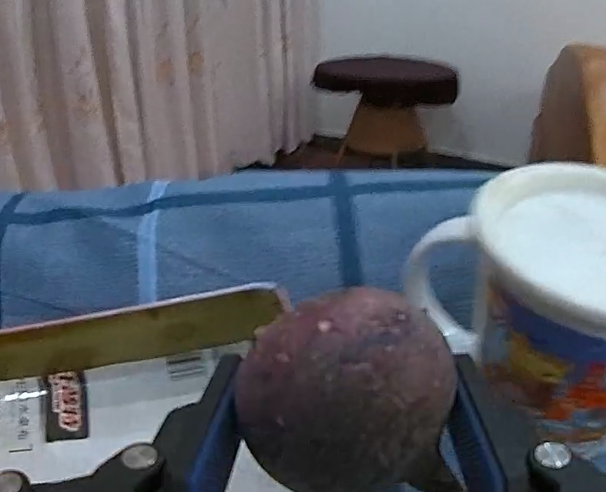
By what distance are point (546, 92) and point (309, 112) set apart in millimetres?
1264

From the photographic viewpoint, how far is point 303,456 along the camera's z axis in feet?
0.28

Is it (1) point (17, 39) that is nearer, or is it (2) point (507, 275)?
(2) point (507, 275)

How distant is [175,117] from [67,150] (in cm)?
46.7

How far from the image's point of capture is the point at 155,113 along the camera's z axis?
1540 mm

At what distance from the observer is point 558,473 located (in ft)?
0.21

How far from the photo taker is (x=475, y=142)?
228.6cm

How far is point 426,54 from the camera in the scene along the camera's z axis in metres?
2.18

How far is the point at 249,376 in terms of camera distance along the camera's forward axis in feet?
0.31

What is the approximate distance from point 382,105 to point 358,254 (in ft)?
5.81

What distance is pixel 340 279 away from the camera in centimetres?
23.1

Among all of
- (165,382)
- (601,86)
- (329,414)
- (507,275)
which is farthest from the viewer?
(601,86)

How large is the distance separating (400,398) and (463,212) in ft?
0.58

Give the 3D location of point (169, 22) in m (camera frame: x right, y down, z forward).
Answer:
(-0.480, -0.778, 1.481)

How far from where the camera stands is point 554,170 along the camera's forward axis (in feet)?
0.56

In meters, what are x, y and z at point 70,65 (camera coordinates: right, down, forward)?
(-0.665, -0.506, 1.149)

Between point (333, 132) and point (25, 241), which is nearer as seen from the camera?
point (25, 241)

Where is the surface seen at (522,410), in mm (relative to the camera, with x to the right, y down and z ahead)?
(79, 60, 151)

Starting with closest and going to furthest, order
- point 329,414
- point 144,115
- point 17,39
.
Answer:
point 329,414 → point 17,39 → point 144,115

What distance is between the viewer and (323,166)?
2.26 metres

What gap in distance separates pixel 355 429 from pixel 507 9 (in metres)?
2.33

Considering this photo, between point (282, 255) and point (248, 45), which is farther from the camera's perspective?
point (248, 45)

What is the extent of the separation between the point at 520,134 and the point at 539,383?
232.2 centimetres
